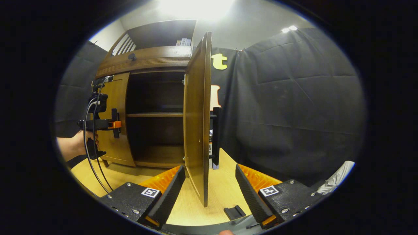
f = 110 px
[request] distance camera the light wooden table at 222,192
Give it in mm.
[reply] About 365 mm
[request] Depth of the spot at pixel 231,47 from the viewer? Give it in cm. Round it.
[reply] About 107 cm
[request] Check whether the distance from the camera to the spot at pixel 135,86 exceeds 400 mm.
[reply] Yes
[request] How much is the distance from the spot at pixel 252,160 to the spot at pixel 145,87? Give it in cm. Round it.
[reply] About 102 cm
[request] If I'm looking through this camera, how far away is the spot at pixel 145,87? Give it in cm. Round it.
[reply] About 59 cm
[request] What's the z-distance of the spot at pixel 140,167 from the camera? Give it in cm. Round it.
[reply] About 47 cm
